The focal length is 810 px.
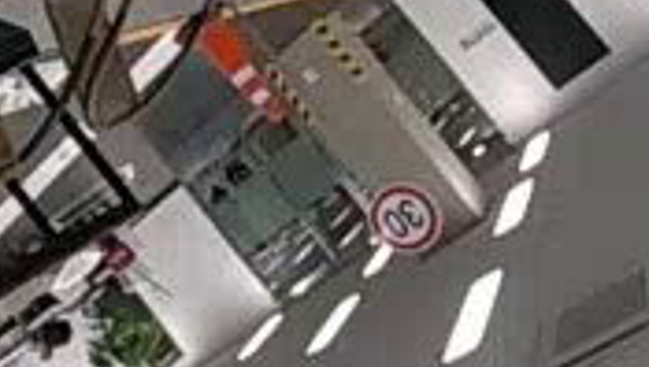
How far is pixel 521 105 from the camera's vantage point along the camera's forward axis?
9783 mm

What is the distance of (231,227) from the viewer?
9.700m

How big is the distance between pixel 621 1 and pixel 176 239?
567.4 centimetres

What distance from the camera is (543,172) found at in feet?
26.284

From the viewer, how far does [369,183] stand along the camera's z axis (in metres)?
8.330

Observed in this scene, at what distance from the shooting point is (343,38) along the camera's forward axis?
823.6 cm

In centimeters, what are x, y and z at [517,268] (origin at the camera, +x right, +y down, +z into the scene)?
(134.3, 60.3, 594.6)

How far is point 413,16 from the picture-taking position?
9.868 metres

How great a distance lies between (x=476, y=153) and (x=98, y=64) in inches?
330.43

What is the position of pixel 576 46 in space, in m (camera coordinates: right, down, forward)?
(2.831, -1.576, 9.519)

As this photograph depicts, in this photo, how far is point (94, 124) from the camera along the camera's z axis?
1.926m

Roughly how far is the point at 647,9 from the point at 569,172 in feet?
9.781

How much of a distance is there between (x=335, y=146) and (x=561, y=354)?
445.1cm

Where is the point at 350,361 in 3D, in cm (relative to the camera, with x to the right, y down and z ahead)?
(18.4, 143.1, 658.7)

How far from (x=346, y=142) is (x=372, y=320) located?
1.971 meters

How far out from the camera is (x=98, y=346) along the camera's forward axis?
8363 mm

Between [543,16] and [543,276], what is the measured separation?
4.935 m

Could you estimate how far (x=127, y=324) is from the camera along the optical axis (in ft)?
27.489

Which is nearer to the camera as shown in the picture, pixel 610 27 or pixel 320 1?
pixel 320 1
